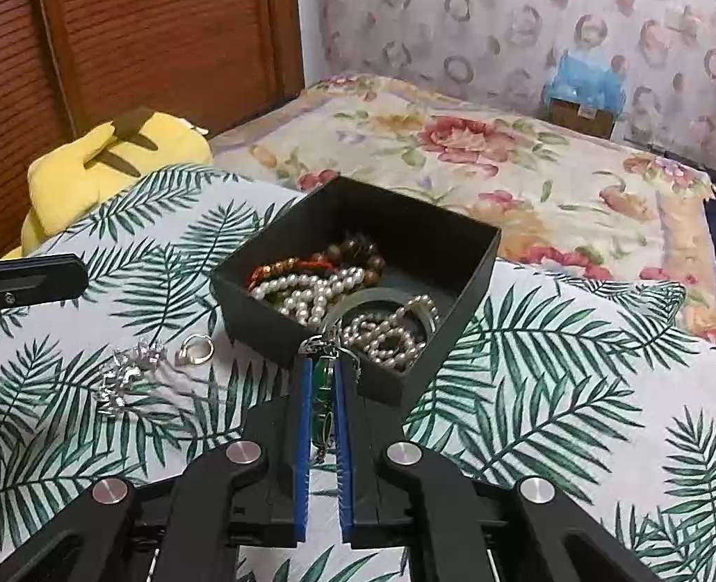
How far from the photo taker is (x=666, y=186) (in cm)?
94.4

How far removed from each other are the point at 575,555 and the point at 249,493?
60 mm

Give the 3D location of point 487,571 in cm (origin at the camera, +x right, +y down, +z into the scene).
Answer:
(2.1, 4.3, 5.4)

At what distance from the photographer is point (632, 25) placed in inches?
51.76

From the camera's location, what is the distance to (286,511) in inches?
2.75

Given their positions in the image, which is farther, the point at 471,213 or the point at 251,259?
the point at 471,213

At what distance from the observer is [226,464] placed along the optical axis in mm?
75

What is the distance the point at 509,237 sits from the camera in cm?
78.0

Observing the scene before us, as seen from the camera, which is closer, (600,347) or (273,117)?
(600,347)

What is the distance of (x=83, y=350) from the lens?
10.30 inches

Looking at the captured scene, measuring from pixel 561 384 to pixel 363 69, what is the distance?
2.23m

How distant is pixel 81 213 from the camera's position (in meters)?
0.55

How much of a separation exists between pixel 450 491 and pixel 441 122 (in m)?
1.25

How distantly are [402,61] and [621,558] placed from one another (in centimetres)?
226.6

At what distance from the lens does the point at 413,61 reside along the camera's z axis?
192.9 centimetres

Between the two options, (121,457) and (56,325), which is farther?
(56,325)

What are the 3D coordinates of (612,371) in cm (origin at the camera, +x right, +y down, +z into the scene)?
(16.6, 5.4, 24.0)

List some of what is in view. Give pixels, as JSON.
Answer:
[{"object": "green charm", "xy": [323, 398]}, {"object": "box", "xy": [464, 313]}]
